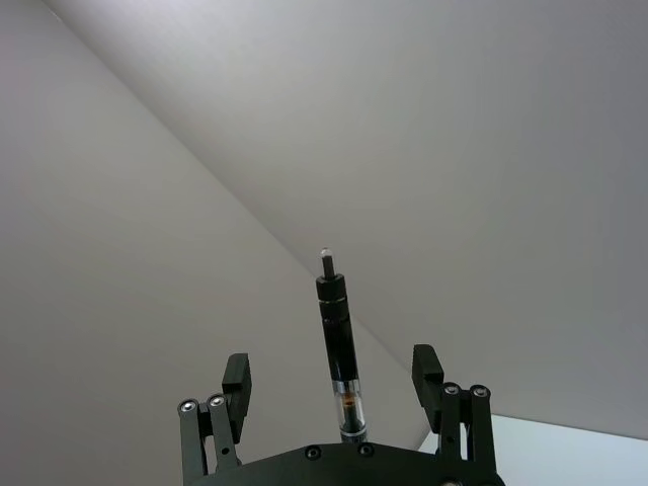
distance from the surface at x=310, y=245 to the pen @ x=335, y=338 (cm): 58.5
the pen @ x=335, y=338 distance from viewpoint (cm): 15.2
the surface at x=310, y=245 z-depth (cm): 73.5
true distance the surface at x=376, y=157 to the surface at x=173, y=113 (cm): 43.0
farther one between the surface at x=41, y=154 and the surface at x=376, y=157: surface at x=41, y=154
